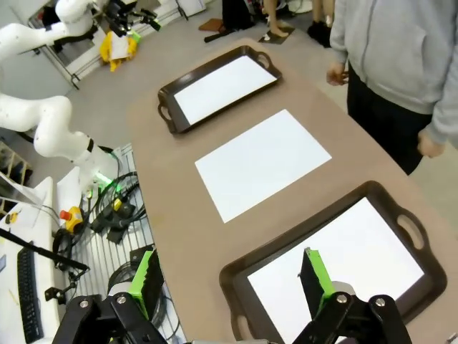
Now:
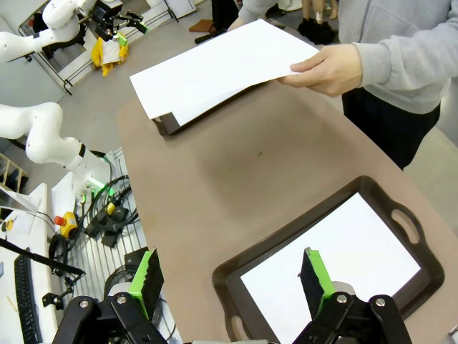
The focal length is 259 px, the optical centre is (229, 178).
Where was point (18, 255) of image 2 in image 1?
[21, 248]
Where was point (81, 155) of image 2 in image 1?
[90, 150]
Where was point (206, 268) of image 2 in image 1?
[213, 267]
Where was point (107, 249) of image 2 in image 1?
[112, 245]
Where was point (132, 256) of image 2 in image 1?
[138, 252]
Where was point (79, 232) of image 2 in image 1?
[84, 227]
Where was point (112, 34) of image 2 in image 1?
[126, 30]
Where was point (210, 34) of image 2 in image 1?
[220, 34]
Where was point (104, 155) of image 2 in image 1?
[111, 151]
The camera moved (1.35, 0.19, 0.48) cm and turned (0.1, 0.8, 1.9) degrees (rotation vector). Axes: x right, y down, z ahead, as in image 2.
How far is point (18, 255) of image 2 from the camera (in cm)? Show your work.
In image 1: (21, 248)
Lens distortion: too large to triangulate
Depth by eye ≈ 88.0 cm
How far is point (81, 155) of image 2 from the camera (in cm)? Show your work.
In image 1: (90, 150)
Lens distortion: too large to triangulate
Depth by eye ≈ 83.6 cm
